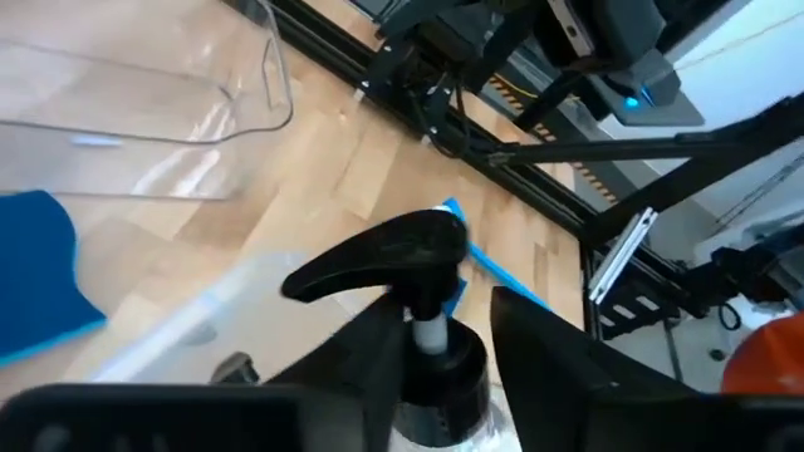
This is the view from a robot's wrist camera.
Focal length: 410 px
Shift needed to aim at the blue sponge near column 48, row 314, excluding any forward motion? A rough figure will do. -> I'd say 24 cm left and 8 cm down.
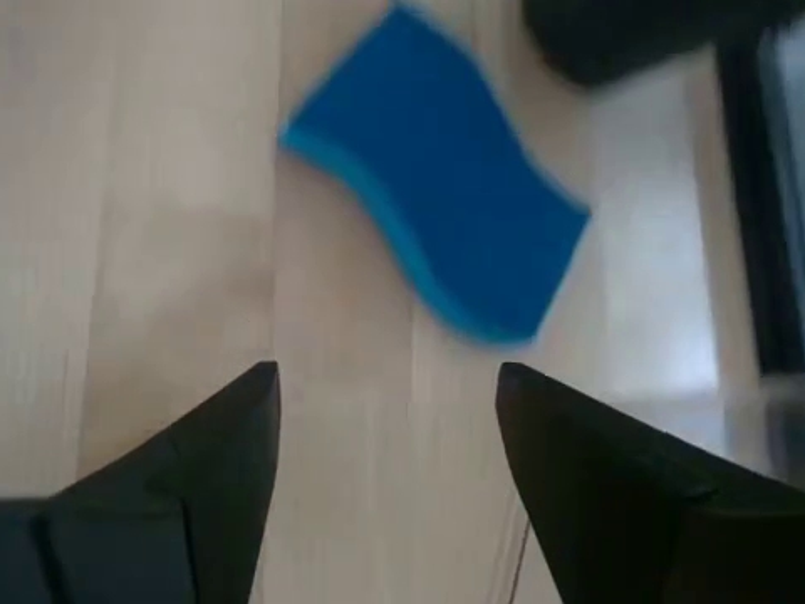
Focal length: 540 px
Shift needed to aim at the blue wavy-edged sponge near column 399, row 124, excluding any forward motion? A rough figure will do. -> I'd say 1 cm right and 5 cm up.
